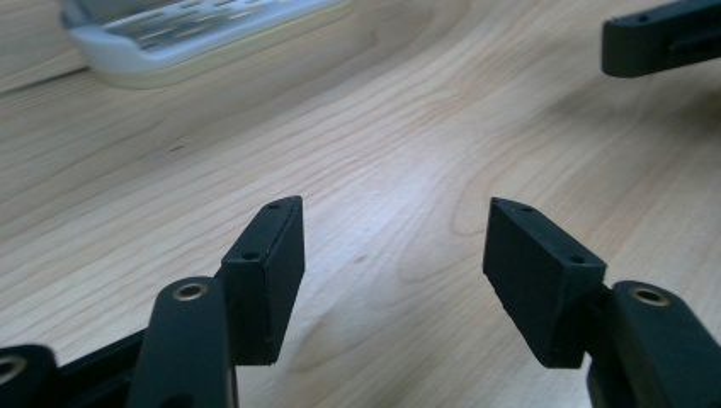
Estimate the true distance between point <187, 38> and point <361, 48>.
(A) 4.9 centimetres (B) 9.3 centimetres (C) 33.7 centimetres (D) 17.7 centimetres
(B)
Point <391, 116> vs point <500, 56>, which is nearer the lens?
(A) point <500, 56> (B) point <391, 116>
(B)
Camera-to-point <412, 124> range?
(A) 18.0 centimetres (B) 6.9 centimetres (C) 11.2 centimetres (D) 28.9 centimetres
(A)
Of point <354, 153> and point <361, 48>, which is a longer way from the camera?
(A) point <354, 153> (B) point <361, 48>
(B)
Estimate depth: point <558, 162>.
(A) 71.0 centimetres (B) 34.8 centimetres (C) 8.4 centimetres (D) 17.1 centimetres
(D)
How far into the scene is point <187, 38>, counting from the camera?
(A) 38.5 centimetres (B) 18.7 centimetres (C) 9.1 centimetres
(B)
Determine the distance from point <391, 116> to point <500, 56>.
(A) 13.1 centimetres (B) 9.0 centimetres (C) 19.1 centimetres (D) 27.8 centimetres
(B)
